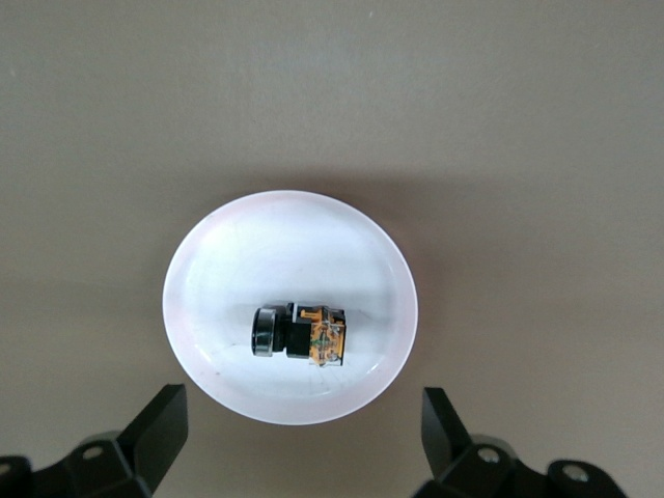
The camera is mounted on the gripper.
Prompt: What is the depth value of pixel x=3, y=123?
Response: Its depth is about 276 mm.

Prompt: How far into the scene is pixel x=293, y=191, counting from the camera?
Response: 269 mm.

Prompt: Could you estimate how far pixel x=573, y=361 is from the camera?
Response: Somewhere near 316 mm.

Prompt: Depth reading at pixel x=604, y=339?
Response: Approximately 311 mm.

Prompt: Estimate the camera's range to pixel x=548, y=288.
Response: That's 300 mm.

Prompt: How far from the camera would you say pixel x=501, y=257 is?
Response: Looks like 295 mm.

Prompt: Pixel x=149, y=27 is how far from the camera?
Response: That's 257 mm.

